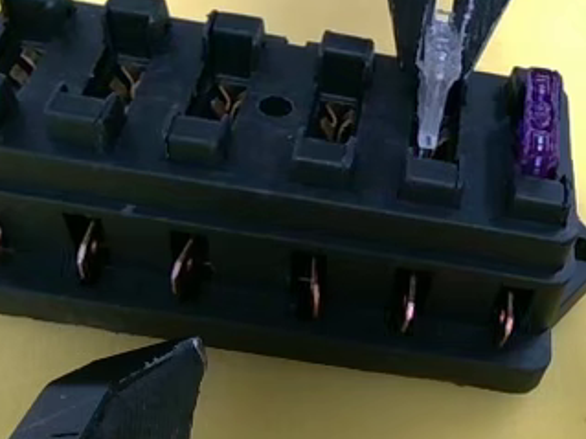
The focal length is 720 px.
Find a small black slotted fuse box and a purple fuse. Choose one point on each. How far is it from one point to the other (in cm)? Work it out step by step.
Small black slotted fuse box: pixel (140, 169), depth ≈ 9.4 cm
Purple fuse: pixel (537, 160), depth ≈ 9.7 cm
Offset across the image ≈ 5.3 cm
Depth offset = 9.7 - 9.4 = 0.3 cm
Straight-line distance = sqrt(offset across the image^2 + depth offset^2) = sqrt(5.3^2 + 0.3^2) = 5.3 cm
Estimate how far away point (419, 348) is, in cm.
10.8
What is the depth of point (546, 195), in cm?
9.6
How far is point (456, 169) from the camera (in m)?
0.096
